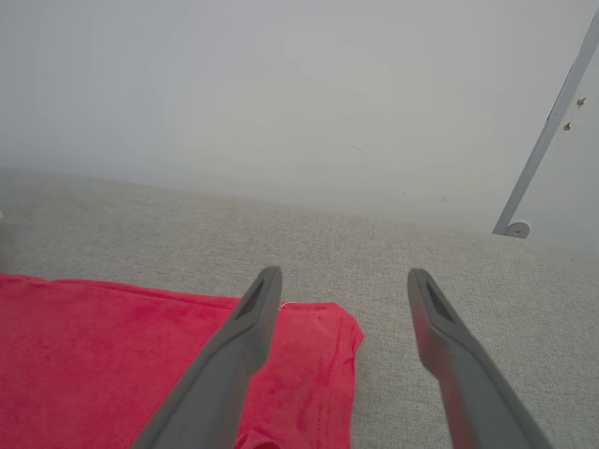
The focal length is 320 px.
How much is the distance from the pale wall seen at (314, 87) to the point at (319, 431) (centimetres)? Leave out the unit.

40.2

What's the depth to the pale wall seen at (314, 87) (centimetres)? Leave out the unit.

43.8

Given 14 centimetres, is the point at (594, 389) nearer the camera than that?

Nope.

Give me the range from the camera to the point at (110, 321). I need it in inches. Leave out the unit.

8.8

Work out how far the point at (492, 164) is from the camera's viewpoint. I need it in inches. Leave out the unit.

17.8

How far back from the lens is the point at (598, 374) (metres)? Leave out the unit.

0.197

